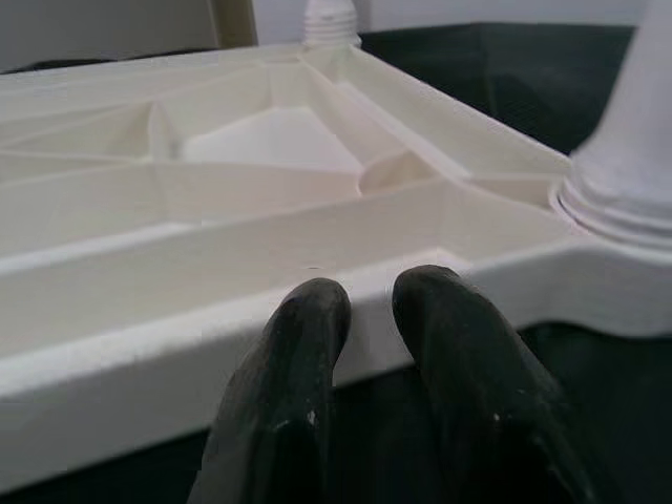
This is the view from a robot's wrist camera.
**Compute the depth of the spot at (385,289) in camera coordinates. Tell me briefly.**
Roughly 0.103 m from the viewpoint.

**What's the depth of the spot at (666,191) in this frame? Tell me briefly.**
Roughly 0.100 m from the viewpoint.

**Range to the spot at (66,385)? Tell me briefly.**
The camera is 0.087 m from the spot at (66,385).

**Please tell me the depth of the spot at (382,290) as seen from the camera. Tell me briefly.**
That's 0.103 m.

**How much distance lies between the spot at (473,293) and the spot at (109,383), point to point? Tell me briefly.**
0.079 m or so.

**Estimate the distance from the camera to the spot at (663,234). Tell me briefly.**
Approximately 0.101 m.

